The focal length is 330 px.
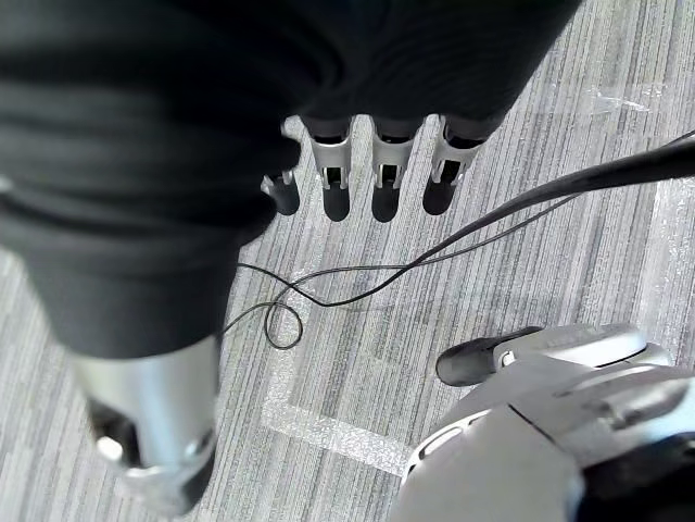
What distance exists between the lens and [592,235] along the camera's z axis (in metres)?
0.567

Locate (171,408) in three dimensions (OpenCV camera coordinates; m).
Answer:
(-0.035, 0.028, 0.067)

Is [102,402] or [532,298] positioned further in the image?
[532,298]

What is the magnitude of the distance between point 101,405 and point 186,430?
17 millimetres

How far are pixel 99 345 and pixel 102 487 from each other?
3.145 feet

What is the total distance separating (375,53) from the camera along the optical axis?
0.204 feet

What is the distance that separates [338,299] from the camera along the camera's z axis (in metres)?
0.644

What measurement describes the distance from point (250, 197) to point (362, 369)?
0.598 m

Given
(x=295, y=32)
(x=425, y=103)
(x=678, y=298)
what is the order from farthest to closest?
(x=678, y=298)
(x=425, y=103)
(x=295, y=32)

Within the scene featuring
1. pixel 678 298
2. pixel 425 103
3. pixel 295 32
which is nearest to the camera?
pixel 295 32

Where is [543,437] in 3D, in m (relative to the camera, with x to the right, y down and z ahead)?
(0.075, 0.061, 0.120)

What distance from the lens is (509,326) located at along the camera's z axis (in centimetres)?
56.2

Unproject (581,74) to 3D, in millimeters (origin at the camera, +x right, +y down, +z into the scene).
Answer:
(446, -365, 595)

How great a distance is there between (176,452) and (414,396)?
0.572 metres

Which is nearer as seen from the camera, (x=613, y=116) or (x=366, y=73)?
(x=366, y=73)

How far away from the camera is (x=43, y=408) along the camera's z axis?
2.726ft

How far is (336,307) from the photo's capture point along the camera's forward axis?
0.645 m

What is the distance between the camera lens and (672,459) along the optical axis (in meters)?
0.101

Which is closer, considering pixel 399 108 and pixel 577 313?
pixel 399 108

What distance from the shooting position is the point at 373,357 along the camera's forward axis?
0.620 meters

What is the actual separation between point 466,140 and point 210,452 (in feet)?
0.491

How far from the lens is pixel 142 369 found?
63mm

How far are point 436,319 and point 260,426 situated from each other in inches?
16.05
